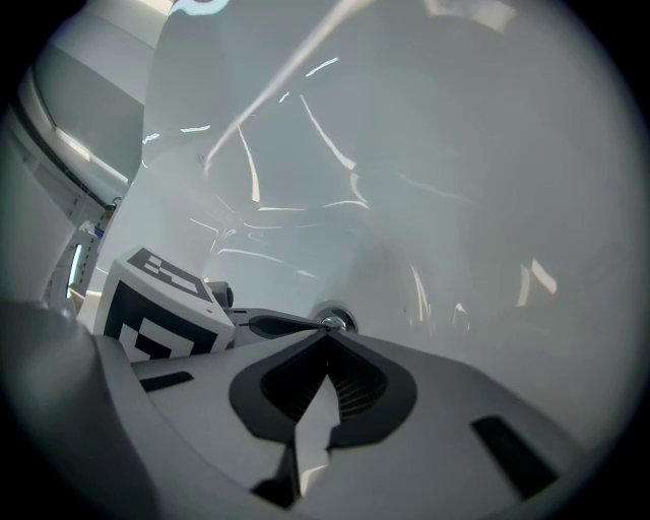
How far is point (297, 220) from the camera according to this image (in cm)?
20.2

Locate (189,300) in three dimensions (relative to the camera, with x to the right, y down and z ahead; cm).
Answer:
(-8.0, 2.6, 7.0)

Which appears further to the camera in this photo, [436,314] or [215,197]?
[215,197]

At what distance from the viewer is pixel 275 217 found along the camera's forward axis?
0.724ft

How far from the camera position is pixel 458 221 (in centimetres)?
9.4

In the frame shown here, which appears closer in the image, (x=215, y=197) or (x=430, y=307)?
(x=430, y=307)

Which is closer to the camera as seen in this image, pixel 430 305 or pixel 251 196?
pixel 430 305

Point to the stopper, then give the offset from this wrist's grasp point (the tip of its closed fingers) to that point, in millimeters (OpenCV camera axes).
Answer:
[334, 320], offset (17, 24, 70)

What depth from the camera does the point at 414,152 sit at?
105mm

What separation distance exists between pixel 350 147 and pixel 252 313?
7.64 inches

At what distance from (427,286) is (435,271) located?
0.01 m

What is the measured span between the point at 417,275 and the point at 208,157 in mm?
420

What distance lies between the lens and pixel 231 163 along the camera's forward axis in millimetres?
226

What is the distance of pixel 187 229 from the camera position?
0.43 meters

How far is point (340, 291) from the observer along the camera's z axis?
0.17m

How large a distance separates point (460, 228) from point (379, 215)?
69 millimetres

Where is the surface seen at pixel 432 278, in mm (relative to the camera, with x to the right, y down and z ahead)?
(84, 18, 108)

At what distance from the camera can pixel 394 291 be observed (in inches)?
5.24
